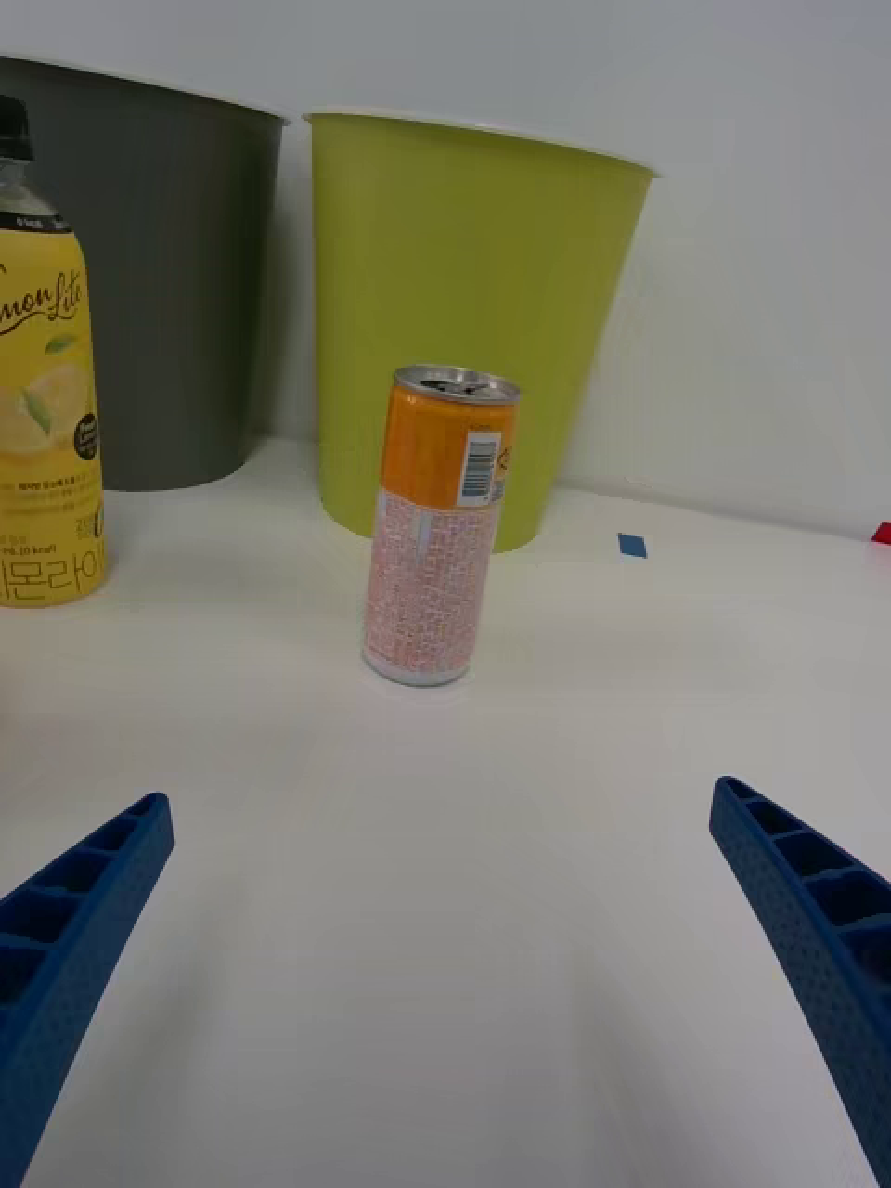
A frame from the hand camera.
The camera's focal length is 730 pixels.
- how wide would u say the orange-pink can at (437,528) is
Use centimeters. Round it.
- Around 5 cm, I'd say.
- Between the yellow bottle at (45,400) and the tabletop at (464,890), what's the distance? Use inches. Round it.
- The distance is about 10 in.
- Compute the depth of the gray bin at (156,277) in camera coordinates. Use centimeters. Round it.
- That's 41 cm.
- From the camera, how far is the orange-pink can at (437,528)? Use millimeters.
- 291 mm, roughly.
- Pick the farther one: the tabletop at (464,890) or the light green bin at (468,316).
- My answer is the light green bin.
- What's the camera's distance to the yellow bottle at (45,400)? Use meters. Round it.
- 0.30 m, roughly.
